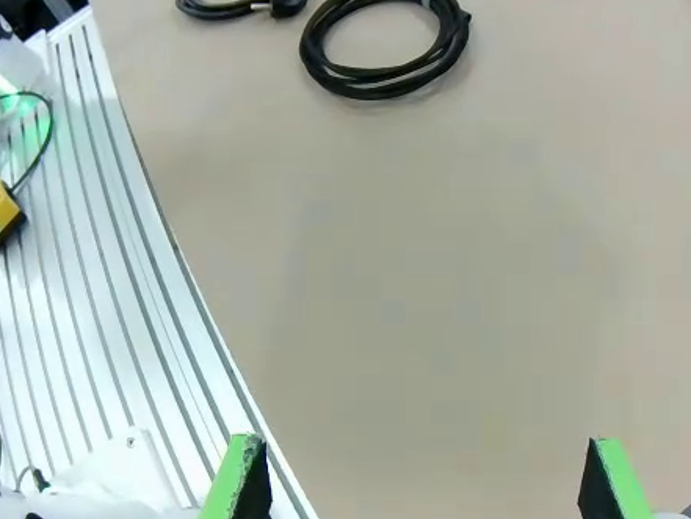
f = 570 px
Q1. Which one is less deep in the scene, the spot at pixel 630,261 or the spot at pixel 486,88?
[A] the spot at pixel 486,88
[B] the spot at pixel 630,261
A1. [B]

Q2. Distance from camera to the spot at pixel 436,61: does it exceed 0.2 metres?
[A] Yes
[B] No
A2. [A]

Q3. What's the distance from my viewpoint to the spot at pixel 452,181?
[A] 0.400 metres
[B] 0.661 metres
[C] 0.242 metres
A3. [A]

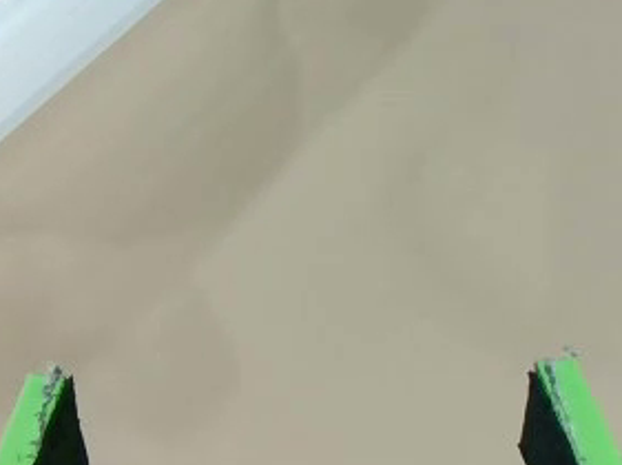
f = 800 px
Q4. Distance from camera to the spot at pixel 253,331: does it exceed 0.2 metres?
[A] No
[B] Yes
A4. [B]

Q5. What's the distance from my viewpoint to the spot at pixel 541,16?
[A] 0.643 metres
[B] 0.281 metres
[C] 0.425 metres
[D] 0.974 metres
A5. [C]

